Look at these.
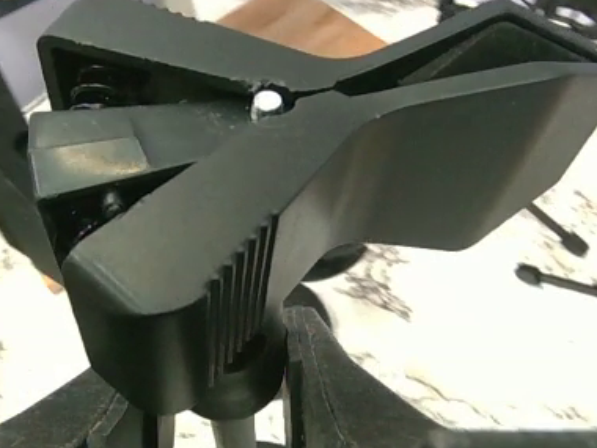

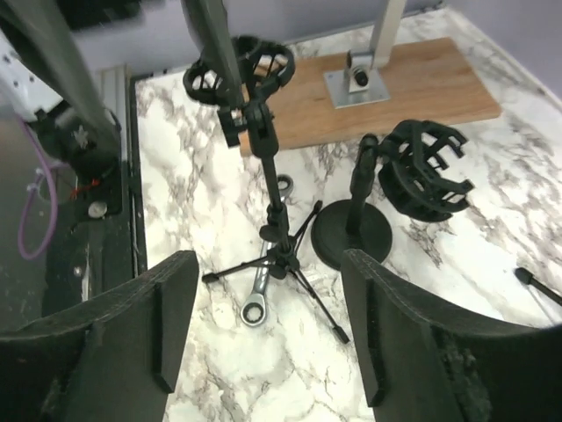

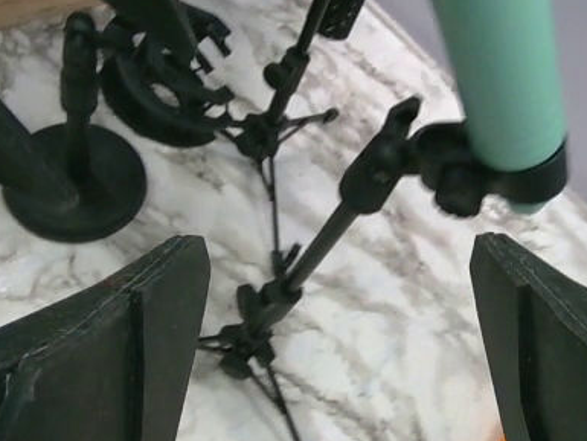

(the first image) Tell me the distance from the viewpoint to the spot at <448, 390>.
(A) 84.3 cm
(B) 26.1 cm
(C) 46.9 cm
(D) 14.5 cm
C

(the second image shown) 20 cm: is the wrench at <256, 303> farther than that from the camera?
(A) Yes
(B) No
A

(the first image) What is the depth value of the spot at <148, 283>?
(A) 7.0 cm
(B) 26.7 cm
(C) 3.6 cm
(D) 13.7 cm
A

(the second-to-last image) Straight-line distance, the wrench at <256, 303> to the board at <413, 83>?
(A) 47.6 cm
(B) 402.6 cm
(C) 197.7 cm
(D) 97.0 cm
A

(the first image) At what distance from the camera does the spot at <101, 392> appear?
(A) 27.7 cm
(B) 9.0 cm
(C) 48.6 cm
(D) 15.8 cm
B

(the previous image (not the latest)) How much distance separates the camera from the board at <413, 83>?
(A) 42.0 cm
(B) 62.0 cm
B

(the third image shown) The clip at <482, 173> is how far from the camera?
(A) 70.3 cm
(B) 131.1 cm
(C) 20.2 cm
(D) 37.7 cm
C

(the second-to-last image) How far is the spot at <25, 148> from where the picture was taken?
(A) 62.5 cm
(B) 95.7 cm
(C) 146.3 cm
A

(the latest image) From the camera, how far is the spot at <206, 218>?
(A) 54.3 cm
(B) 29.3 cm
A

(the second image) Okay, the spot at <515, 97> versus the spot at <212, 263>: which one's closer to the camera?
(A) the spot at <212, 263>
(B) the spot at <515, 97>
A

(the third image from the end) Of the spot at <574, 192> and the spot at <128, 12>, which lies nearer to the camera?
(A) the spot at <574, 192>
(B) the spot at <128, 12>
B

